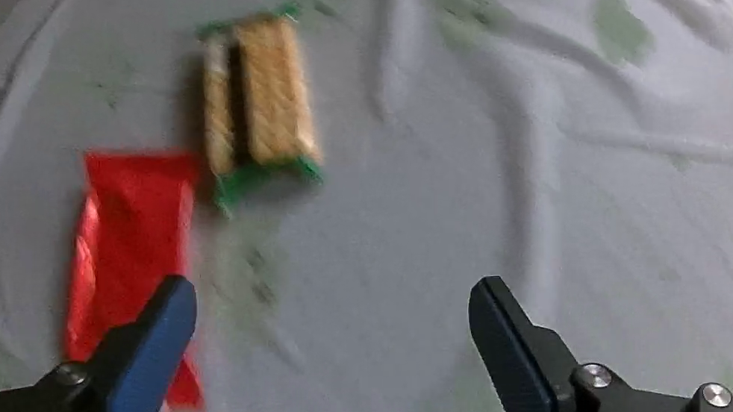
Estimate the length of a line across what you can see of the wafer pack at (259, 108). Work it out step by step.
Actual size ≈ 5.1 cm
Endpoints: (203, 119), (311, 99)
Size in pixels = sqrt((311 - 203)^2 + (119 - 99)^2) = 110 px
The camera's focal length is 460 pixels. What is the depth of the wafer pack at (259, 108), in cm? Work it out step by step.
Depth = focal length * actual size / size in pixels = 460 * 5.1 / 110 = 21.3 cm
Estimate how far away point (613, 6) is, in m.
0.242
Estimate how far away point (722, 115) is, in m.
0.195
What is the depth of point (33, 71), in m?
0.258
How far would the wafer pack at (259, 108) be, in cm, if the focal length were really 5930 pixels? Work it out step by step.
Depth = focal length * actual size / size in pixels = 5930 * 5.1 / 110 = 274.9 cm
